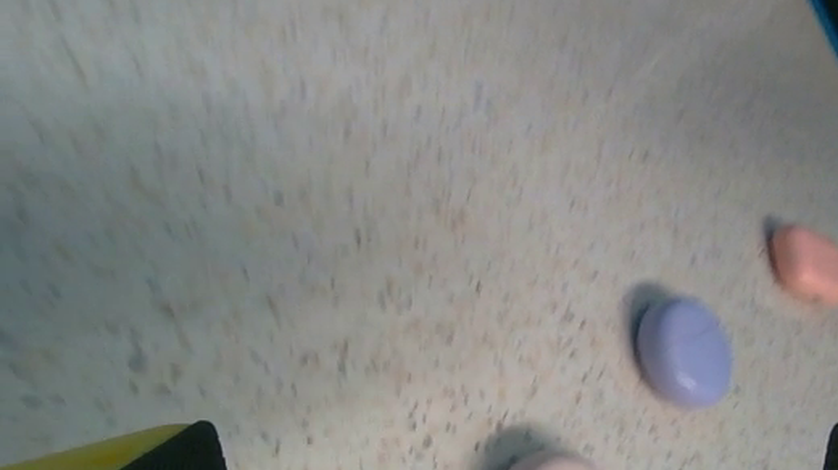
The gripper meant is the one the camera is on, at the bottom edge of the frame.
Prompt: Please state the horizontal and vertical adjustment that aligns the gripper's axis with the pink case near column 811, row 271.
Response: 16.8 centimeters right and 11.5 centimeters down

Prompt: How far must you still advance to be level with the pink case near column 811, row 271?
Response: 25.2 centimeters

